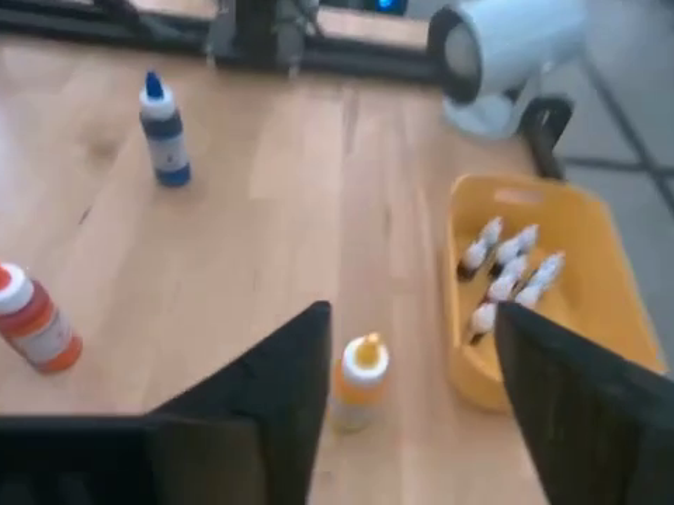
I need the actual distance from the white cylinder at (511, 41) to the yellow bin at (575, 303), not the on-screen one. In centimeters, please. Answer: roughly 28.0 cm
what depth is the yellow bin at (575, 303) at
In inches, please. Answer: roughly 15.9 in
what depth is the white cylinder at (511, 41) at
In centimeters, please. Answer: roughly 46.7 cm
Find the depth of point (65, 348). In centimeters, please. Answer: roughly 33.5 cm
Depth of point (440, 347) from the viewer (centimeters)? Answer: roughly 38.8 cm
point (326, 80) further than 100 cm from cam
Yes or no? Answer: no
